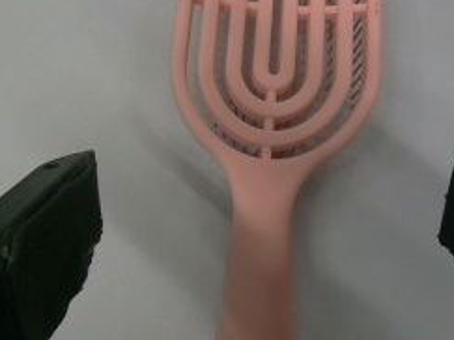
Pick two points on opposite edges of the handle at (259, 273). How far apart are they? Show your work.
Actual size ≈ 2.1 cm
Edges: (227, 273), (292, 275)
Apparent size = √((292 - 227)² + (275 - 273)²) = 65 px
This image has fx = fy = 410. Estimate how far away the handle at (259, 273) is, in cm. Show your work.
Depth = focal length · actual size / apparent size = 410 · 2.1 / 65 = 13.2 cm
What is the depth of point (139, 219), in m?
0.16
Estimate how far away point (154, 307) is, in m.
0.15
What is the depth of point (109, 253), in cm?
15.5
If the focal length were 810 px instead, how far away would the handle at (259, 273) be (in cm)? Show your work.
Depth = focal length · actual size / apparent size = 810 · 2.1 / 65 = 26.2 cm
